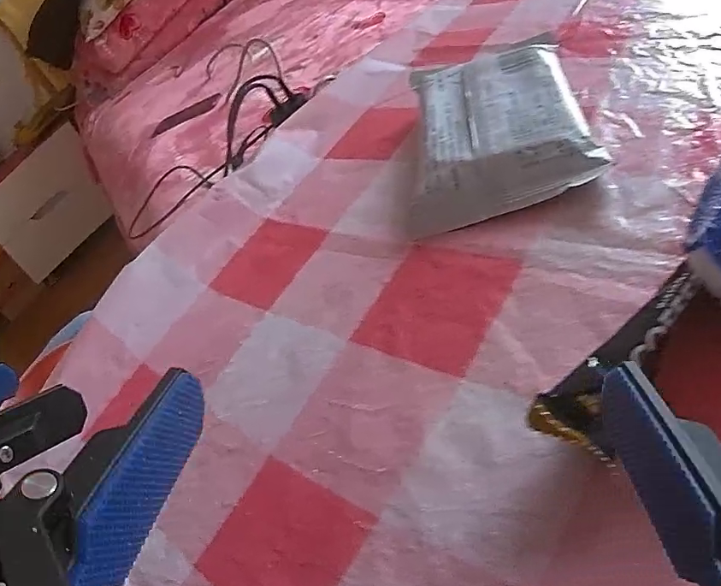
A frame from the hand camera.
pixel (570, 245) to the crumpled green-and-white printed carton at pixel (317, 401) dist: crumpled green-and-white printed carton not found
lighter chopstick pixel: not in this picture
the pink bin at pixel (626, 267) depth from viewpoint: not visible
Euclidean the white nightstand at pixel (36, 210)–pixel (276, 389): 187 centimetres
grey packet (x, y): (498, 133)
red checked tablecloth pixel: (404, 313)
